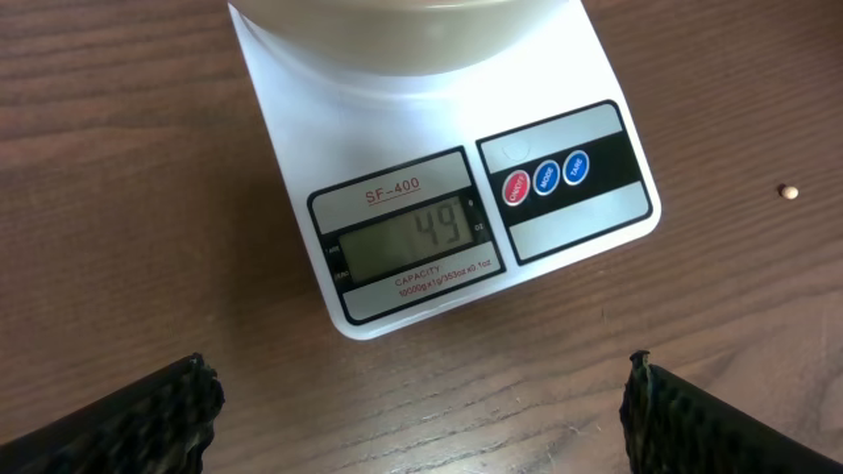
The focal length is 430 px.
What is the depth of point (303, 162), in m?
0.167
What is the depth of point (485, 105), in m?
0.178
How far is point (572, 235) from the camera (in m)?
0.181
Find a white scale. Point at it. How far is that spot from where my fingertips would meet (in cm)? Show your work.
Where the fingertips would meet: at (420, 388), depth ≈ 9.5 cm
White scale: at (466, 171), depth ≈ 17.5 cm
Forward = object depth − fingertip depth = 17.5 − 9.5 = 8.0 cm
Right of the fingertips ≈ 1.8 cm
Down from the fingertips ≈ -6.1 cm
Straight-line distance = √(forward² + right² + down²) = √(8.0² + 1.8² + (-6.1)²) = 10.2 cm
